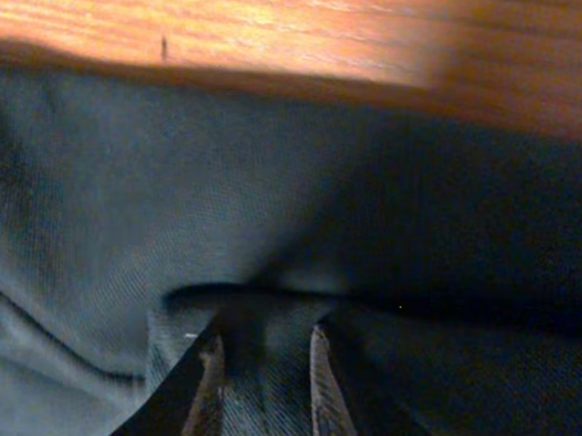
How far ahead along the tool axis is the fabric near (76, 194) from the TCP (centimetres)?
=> ~3.9 centimetres.
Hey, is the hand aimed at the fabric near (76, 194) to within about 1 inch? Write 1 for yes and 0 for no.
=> 0
